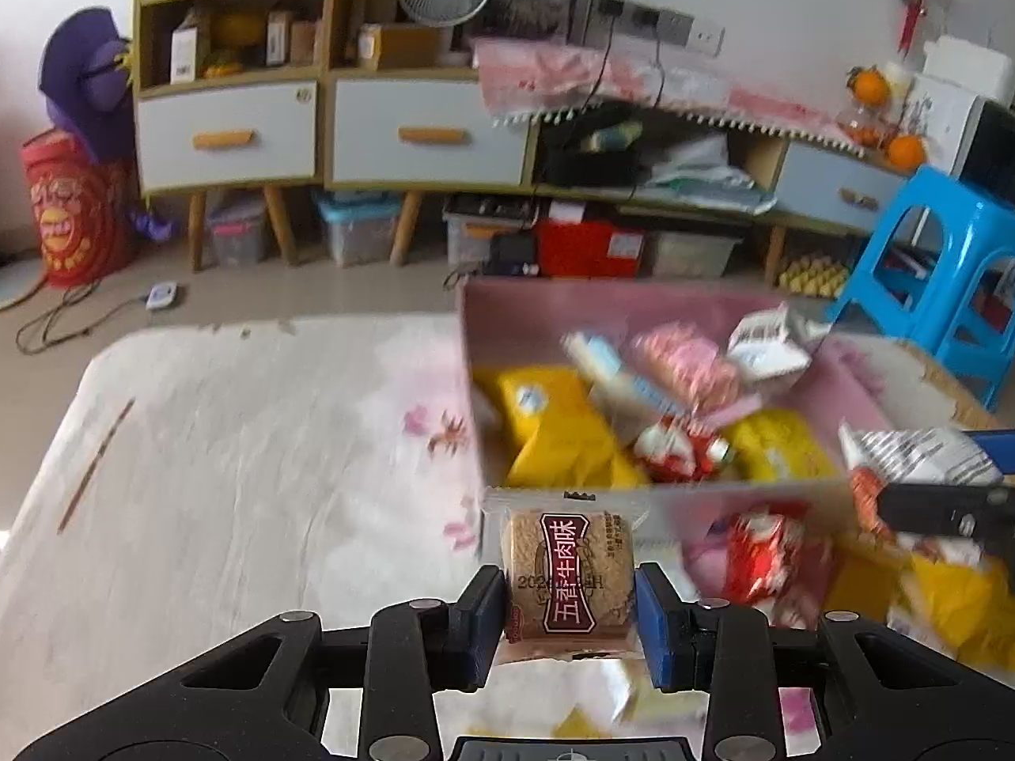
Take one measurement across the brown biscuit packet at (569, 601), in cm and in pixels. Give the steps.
Actual span ≈ 3.8 cm
Edge pixels: (568, 512), (570, 657)
Span in the image = √((570 − 568)² + (657 − 512)²) = 145 px
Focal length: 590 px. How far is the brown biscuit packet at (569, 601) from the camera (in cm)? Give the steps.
Distance from the camera = focal length × actual span ÷ span in the image = 590 × 3.8 ÷ 145 = 15.5 cm
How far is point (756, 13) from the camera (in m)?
1.11
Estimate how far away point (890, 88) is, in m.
1.21
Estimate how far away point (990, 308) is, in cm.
139.8
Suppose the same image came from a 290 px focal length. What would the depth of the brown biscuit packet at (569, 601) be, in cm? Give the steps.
Distance from the camera = focal length × actual span ÷ span in the image = 290 × 3.8 ÷ 145 = 7.6 cm
